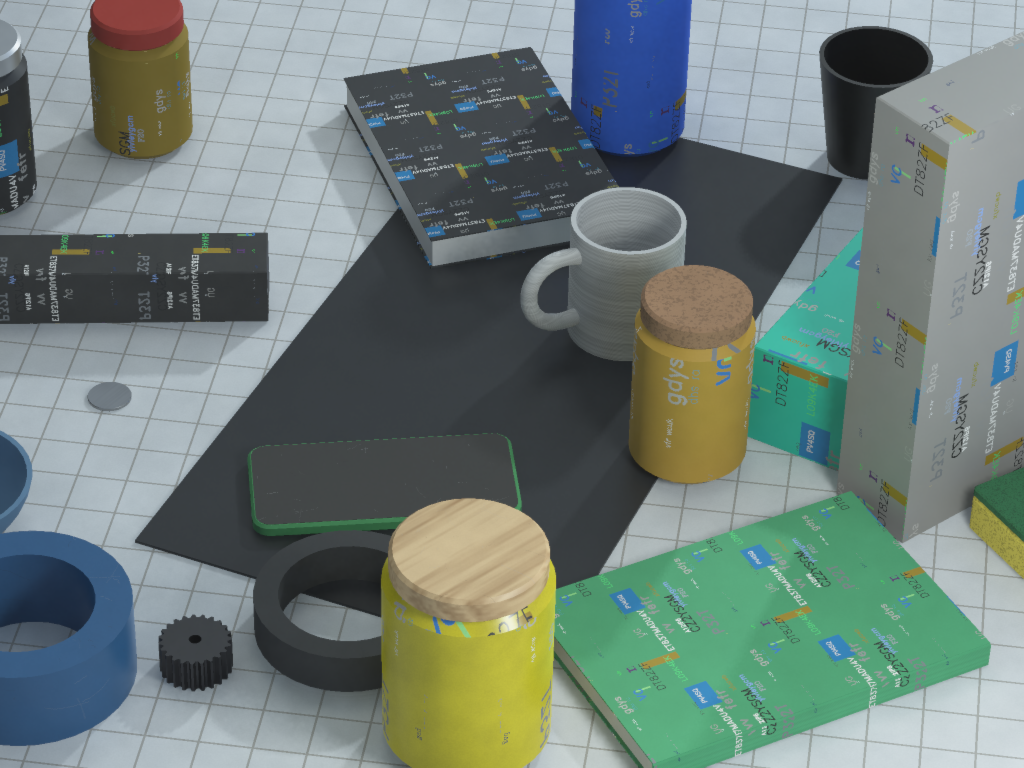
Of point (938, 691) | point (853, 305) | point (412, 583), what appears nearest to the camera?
point (412, 583)

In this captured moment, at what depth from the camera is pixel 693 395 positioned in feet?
6.169

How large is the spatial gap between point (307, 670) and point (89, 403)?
27.5 centimetres

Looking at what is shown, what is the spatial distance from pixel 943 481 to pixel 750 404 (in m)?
0.127

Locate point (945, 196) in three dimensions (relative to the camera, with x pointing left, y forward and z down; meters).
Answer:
(-0.223, 1.748, -0.096)

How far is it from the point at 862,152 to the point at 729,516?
34.7cm

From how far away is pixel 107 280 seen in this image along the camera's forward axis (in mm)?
2019

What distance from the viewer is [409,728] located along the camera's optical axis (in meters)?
1.724

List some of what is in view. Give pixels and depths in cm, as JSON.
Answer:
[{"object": "jar", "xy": [467, 637], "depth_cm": 167.0}]

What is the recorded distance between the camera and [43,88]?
7.342 feet

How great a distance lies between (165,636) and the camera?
179.3 centimetres

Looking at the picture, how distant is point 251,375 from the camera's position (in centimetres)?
200.2

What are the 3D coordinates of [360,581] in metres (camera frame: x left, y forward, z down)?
(0.083, 1.857, 0.108)

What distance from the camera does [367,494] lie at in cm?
190.2

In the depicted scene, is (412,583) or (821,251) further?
(821,251)

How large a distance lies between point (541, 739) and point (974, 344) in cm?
32.4

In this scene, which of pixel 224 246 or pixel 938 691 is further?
pixel 224 246

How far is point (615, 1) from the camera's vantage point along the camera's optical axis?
2.108 m
